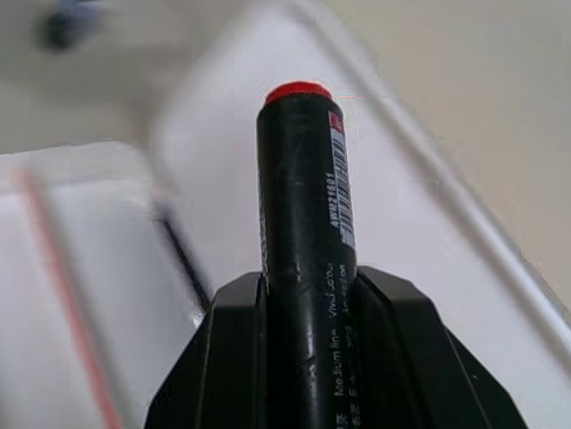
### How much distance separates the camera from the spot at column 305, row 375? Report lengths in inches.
3.0 in

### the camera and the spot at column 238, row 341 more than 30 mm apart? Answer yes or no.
yes

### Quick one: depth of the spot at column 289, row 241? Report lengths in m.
0.090 m

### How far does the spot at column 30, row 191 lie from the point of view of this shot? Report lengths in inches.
8.5 in

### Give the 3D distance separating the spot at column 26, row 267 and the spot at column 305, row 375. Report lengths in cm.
16.2 cm

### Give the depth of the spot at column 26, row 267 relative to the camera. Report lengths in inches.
7.8 in

